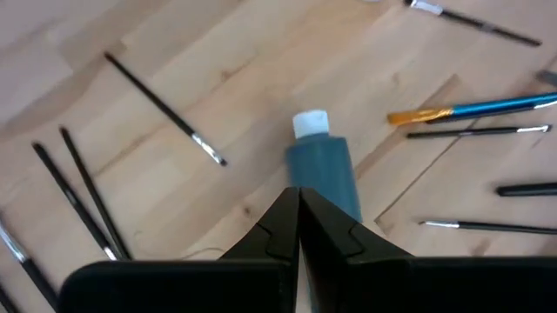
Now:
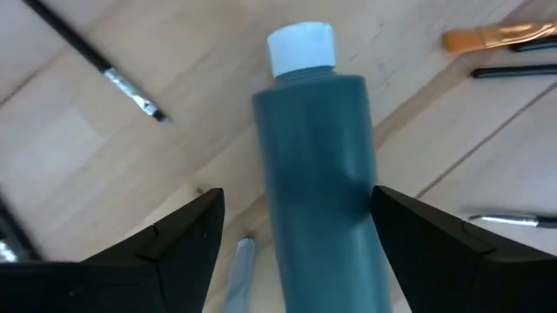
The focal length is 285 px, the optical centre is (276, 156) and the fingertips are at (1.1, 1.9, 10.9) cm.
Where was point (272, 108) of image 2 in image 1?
[296, 156]
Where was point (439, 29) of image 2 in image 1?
[385, 111]
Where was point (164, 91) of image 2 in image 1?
[226, 147]
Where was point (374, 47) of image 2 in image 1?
[350, 121]
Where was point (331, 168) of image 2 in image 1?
[330, 191]
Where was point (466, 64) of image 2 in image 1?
[403, 131]
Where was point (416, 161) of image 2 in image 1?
[382, 187]
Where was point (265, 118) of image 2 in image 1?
[291, 162]
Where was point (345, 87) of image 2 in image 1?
[335, 144]
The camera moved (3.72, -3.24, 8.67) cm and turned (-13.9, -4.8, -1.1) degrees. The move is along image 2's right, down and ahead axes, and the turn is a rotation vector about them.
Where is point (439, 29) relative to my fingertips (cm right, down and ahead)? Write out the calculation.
Match in image 1: (385, 111)
Lens distortion: small
With the camera's turn undone = (385, 111) rotated by (13.9, 4.8, 1.1) degrees = (424, 35)
Disparity in x = 424 - 439 = -15 px
Pixels from centre = 424 - 276 = 148 px
Depth = (focal length · move right - pixels from centre · move ahead) / disparity = (285 · 3.72 - 148 · 8.67) / (-15) = (1060.2 - 1283.16) / (-15) = -222.96 / (-15) = 14.9 cm
Right of the camera ≈ 8.6 cm
Down from the camera ≈ -6.8 cm
Offset = (right, down, depth) - fingertips = (8.6, -6.8, 14.9) - (1.1, 1.9, 10.9) = (7.5, -8.7, 4.0) cm
Between the fingers? no
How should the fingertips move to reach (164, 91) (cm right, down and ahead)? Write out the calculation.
Match in image 1: (226, 147)
Lens distortion: small
With the camera's turn undone = (226, 147) rotated by (13.9, 4.8, 1.1) degrees = (250, 76)
Disparity in x = 250 - 164 = 86 px
Pixels from centre = 250 - 276 = -26 px
Depth = (focal length · move right - pixels from centre · move ahead) / disparity = (285 · 3.72 - (-26) · 8.67) / 86 = (1060.2 - (-225.42)) / 86 = 1285.62 / 86 = 14.9 cm
Right of the camera = (x - centre x) · depth / focal length = (164 - 276) · 14.9 / 285 = -5.9 cm
Down from the camera = (y - centre y) · depth / focal length = (91 - 156) · 14.9 / 285 = -3.4 cm
Offset = (right, down, depth) - fingertips = (-5.9, -3.4, 14.9) - (1.1, 1.9, 10.9) = (-7.0, -5.3, 4.0) cm
Between the fingers? no
